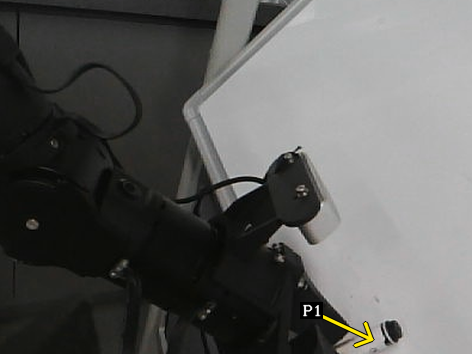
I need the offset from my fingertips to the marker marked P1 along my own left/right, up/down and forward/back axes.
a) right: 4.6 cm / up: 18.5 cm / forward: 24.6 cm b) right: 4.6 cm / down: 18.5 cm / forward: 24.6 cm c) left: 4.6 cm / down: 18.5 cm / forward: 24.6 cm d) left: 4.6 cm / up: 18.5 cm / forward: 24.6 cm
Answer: b) right: 4.6 cm / down: 18.5 cm / forward: 24.6 cm
